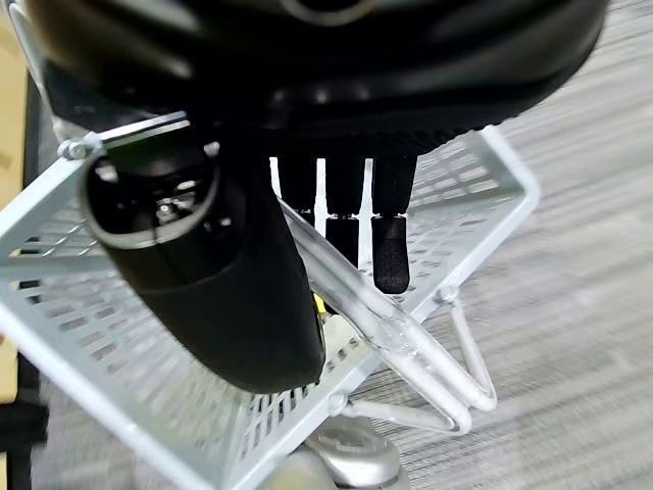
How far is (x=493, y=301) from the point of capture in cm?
61.3

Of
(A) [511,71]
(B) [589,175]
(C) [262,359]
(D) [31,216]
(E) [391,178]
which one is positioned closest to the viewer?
(A) [511,71]

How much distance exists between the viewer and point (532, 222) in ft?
2.165

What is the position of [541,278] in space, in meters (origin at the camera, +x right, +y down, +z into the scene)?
(0.432, 0.047, 0.616)

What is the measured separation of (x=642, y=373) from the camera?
53.6 centimetres

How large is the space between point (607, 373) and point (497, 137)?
22.35 inches

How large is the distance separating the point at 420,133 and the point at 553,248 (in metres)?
0.727

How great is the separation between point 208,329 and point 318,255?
1.81 inches

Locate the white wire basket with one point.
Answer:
(122, 306)

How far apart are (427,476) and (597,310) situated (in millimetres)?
442

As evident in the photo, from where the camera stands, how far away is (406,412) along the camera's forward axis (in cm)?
19.4

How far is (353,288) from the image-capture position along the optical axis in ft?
0.358

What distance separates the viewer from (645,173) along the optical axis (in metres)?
0.664

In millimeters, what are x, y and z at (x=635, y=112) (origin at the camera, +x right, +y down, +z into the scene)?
(739, -338, 719)

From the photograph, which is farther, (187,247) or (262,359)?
(262,359)

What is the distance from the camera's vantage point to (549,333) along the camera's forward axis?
1.903ft

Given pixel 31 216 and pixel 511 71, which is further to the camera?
pixel 31 216

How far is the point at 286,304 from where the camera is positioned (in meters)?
0.080
